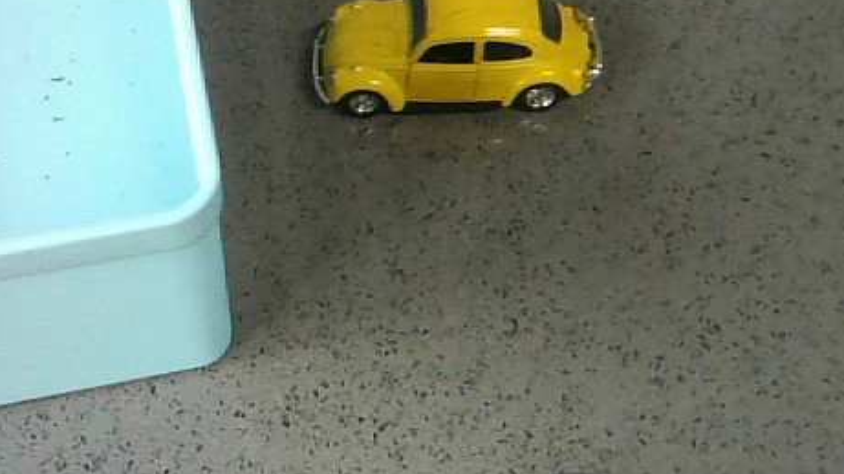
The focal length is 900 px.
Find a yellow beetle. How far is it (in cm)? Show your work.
Position in the image: (471, 37)
Opposite edges: (314, 47), (598, 38)
Apparent span = sqrt((598 - 314)**2 + (47 - 38)**2) = 284 px
Real span ~ 11.2 cm
Distance = focal length * real span / apparent span = 900 * 11.2 / 284 = 35.5 cm
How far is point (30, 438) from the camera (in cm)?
30.2
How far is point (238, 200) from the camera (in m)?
0.346
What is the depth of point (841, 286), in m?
0.314
